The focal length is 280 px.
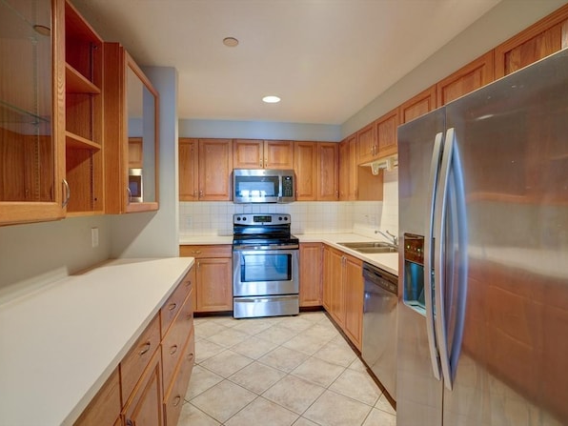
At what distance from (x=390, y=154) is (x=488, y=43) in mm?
1063

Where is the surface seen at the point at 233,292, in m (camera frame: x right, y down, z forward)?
(-0.58, 0.90, 3.25)

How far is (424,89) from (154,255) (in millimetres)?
2352

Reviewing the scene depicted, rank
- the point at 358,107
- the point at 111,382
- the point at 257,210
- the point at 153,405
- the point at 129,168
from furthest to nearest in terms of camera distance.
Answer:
the point at 257,210 → the point at 358,107 → the point at 129,168 → the point at 153,405 → the point at 111,382

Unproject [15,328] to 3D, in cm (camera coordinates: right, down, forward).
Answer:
(-92, 39, 99)

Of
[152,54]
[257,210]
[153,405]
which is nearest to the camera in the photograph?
[153,405]

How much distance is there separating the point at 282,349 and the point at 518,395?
2004mm

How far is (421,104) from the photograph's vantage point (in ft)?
6.52

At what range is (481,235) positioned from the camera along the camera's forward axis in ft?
3.07

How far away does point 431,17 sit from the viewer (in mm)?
1542

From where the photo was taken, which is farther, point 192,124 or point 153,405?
point 192,124

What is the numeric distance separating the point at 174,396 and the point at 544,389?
1588 mm

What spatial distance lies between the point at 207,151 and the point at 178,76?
4.00ft

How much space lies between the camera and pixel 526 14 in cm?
126

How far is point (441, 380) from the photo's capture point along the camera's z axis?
1158mm

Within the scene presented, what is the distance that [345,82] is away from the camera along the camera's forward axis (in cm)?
244

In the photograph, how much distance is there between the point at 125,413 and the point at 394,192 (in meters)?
2.72

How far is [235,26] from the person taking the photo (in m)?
1.67

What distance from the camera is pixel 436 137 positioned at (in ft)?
3.75

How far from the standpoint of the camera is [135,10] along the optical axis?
5.13ft

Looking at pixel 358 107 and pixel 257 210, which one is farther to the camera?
pixel 257 210

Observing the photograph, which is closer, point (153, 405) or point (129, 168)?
point (153, 405)

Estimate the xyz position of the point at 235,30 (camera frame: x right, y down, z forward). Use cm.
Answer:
(-29, -109, 171)
